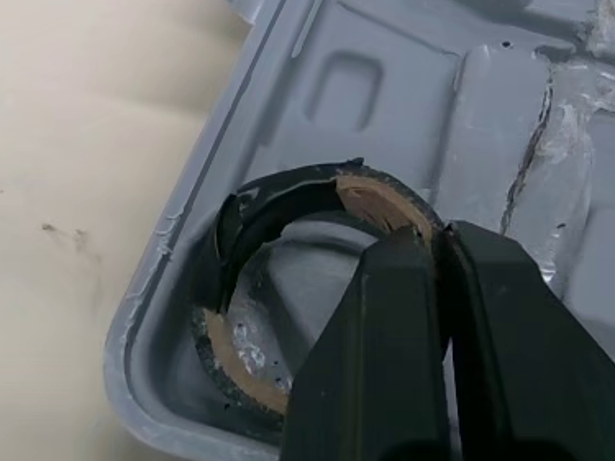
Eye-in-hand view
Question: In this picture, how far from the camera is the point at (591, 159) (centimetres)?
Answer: 14cm

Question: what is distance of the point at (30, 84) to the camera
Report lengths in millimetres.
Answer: 165mm

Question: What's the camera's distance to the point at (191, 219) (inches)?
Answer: 5in

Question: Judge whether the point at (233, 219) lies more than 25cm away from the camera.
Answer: no

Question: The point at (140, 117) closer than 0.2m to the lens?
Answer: yes

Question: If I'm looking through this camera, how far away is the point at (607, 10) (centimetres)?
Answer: 16cm

